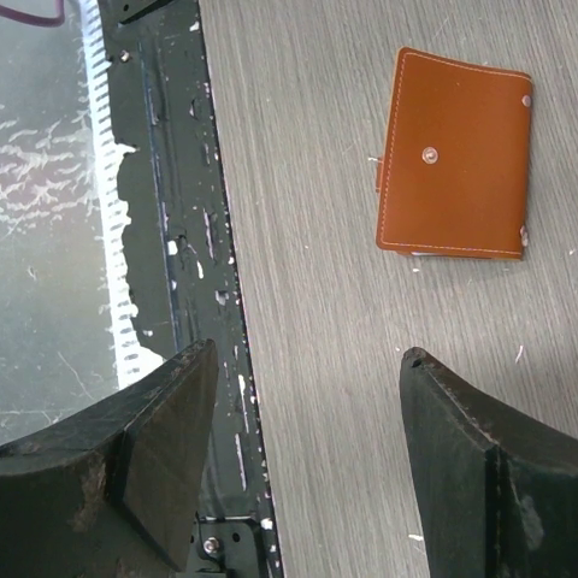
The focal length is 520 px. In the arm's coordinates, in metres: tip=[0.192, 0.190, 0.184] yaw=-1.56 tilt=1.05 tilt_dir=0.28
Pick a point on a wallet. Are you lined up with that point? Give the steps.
Wallet: pixel (452, 180)
Spot straight below the gripper: (435, 357)
Gap right in the image ≈ 0.018 m
Gap up in the image ≈ 0.096 m
Image right, in the arm's axes = (cos(yaw), sin(yaw)) = (cos(-1.56), sin(-1.56)) = (0.011, -1.000)
Image up, in the arm's axes = (-sin(yaw), cos(yaw)) = (1.000, 0.011)
Move = gap right · image right + gap up · image up = 0.018 · (0.011, -1.000) + 0.096 · (1.000, 0.011) = (0.096, -0.017) m
Target = tip + move = (0.192, 0.190) + (0.096, -0.017) = (0.288, 0.173) m
Length of the move = √(0.096² + (-0.017)²) = 0.097 m
Lined up (within 0.02 m)? 0.097 ≥ 0.02, so no
